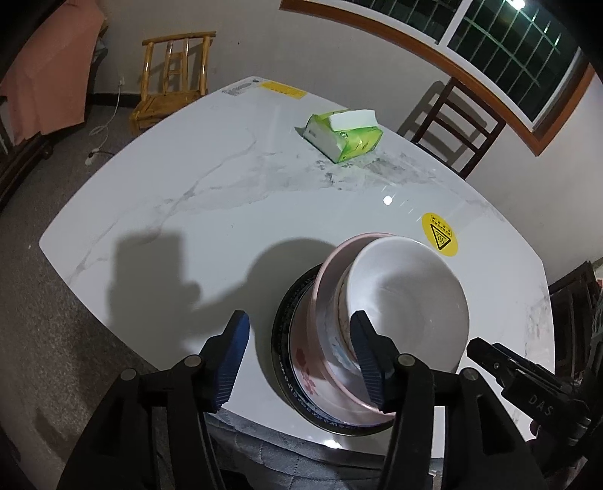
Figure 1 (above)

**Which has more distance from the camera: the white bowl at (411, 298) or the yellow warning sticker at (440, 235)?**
yellow warning sticker

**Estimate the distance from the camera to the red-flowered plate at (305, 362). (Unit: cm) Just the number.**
20

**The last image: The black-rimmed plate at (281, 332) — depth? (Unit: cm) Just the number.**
20

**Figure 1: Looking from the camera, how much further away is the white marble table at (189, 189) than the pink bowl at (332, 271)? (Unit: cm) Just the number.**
12

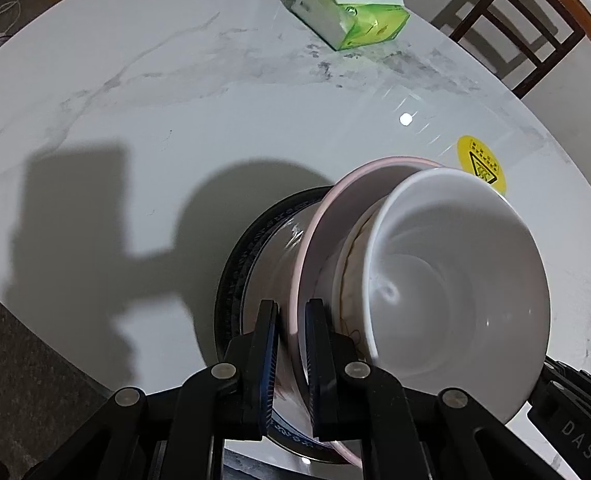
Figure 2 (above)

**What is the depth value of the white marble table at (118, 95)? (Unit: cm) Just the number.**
23

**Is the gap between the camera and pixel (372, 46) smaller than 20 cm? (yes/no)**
no

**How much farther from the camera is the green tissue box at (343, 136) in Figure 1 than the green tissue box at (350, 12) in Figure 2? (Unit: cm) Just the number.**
7

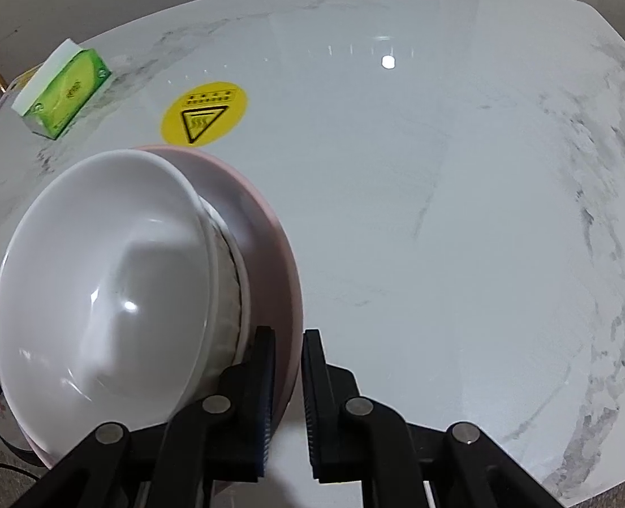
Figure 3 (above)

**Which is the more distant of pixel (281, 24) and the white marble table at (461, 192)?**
pixel (281, 24)

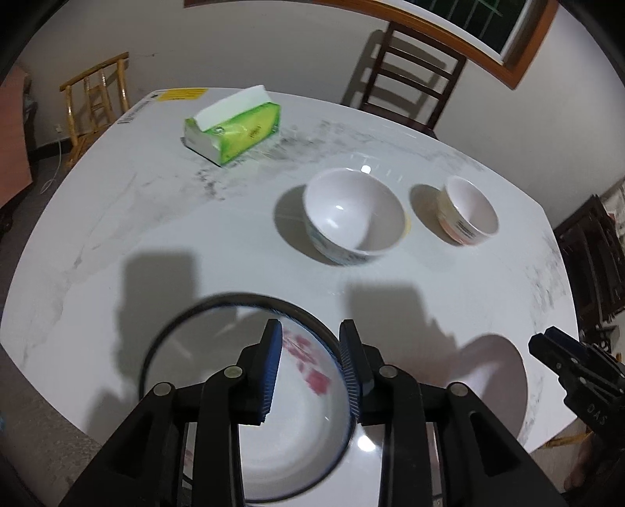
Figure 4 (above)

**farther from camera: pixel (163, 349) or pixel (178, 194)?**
pixel (178, 194)

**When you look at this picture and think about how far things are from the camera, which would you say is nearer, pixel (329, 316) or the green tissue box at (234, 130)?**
pixel (329, 316)

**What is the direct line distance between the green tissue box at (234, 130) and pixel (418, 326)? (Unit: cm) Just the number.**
35

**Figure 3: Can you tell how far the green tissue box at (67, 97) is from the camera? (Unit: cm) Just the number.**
35

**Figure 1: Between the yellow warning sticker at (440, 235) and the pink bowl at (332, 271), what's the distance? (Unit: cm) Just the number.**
33

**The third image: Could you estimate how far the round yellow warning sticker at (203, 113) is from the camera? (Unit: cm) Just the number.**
33

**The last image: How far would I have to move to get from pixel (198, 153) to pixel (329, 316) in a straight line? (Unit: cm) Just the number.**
31

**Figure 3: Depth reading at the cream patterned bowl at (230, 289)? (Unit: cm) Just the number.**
10

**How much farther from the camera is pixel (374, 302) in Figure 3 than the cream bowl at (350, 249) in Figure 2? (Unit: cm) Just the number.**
12

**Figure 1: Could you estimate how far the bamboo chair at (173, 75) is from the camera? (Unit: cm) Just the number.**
92

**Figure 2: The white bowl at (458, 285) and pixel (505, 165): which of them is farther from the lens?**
pixel (505, 165)

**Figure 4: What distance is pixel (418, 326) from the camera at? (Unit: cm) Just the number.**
26

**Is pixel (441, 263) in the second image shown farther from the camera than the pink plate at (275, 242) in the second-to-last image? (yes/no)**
yes

